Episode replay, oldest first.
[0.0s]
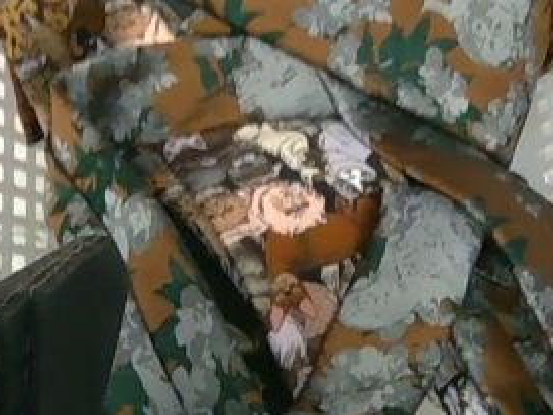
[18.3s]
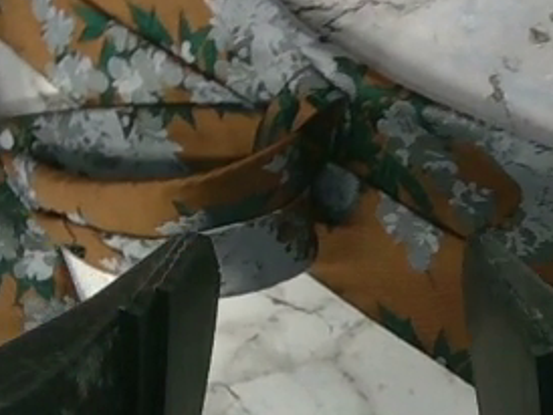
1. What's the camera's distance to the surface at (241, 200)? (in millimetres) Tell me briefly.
181 millimeters or so.
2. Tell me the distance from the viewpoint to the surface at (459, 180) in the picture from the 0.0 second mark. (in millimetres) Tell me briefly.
Depth: 242 millimeters.
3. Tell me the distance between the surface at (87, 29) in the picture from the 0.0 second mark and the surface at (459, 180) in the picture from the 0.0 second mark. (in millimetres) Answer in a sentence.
That's roughly 137 millimeters.
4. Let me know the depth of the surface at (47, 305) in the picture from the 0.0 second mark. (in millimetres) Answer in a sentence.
It's 119 millimeters away.
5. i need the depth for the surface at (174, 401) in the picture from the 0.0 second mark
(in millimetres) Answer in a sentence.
It's about 196 millimeters away.
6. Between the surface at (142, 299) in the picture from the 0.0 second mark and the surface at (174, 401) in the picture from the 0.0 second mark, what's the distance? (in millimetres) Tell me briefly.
Approximately 27 millimeters.
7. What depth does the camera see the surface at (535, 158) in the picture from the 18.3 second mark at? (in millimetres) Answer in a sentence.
That's 171 millimeters.
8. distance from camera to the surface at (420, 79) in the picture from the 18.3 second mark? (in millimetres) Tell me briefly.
Around 192 millimeters.
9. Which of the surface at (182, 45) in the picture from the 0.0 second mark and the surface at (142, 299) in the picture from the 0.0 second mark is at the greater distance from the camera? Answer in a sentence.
I think the surface at (182, 45) in the picture from the 0.0 second mark.
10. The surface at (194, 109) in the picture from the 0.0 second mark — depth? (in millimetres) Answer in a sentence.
It's about 264 millimeters away.
